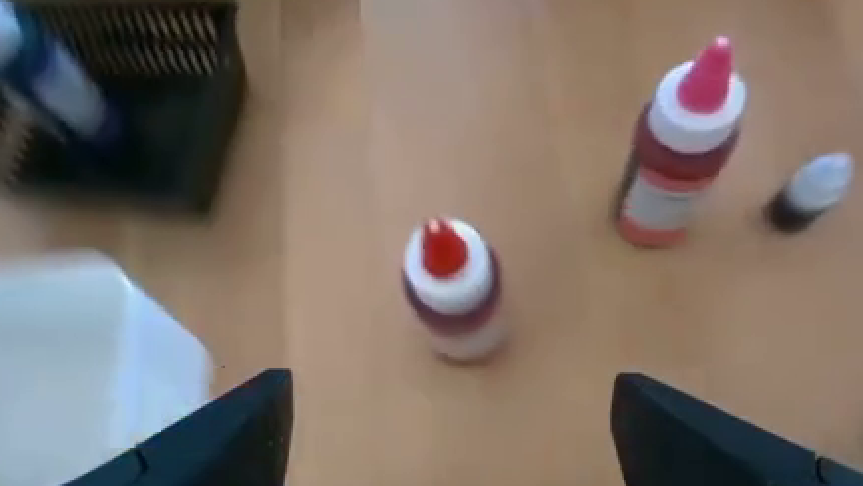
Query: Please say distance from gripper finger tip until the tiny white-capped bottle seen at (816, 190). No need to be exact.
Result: ~22 cm
